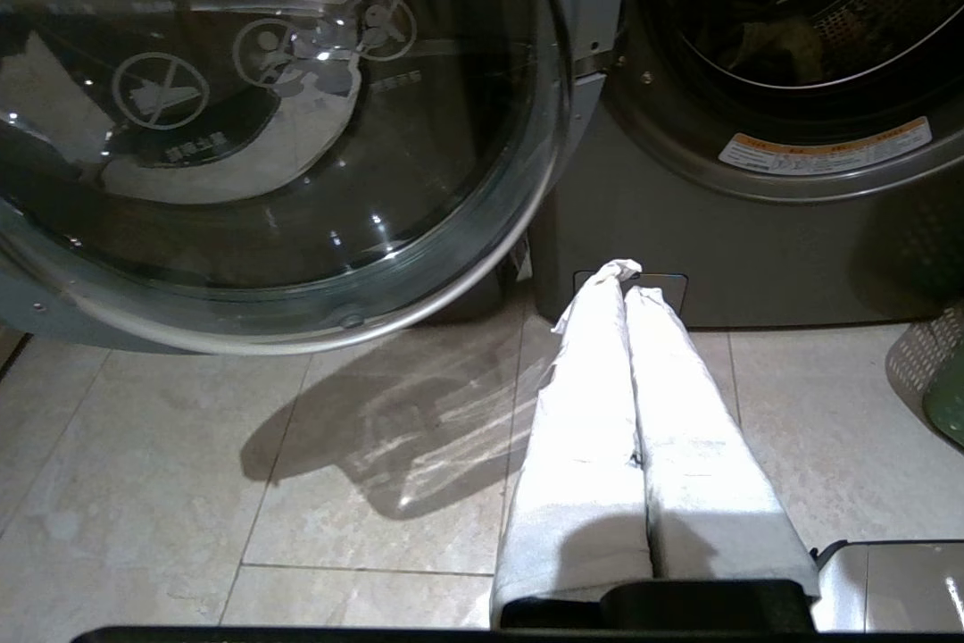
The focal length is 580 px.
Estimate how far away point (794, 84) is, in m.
0.73
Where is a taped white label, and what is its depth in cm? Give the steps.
Location: (757, 154)
Edges: (719, 159), (931, 140)
Size in the image = √((931 − 719)² + (159 − 140)²) = 213 px
Real size ≈ 24.2 cm
Distance = focal length × real size / size in the image = 580 × 24.2 / 213 = 65.9 cm
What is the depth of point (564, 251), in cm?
78.2
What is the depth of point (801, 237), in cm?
75.4
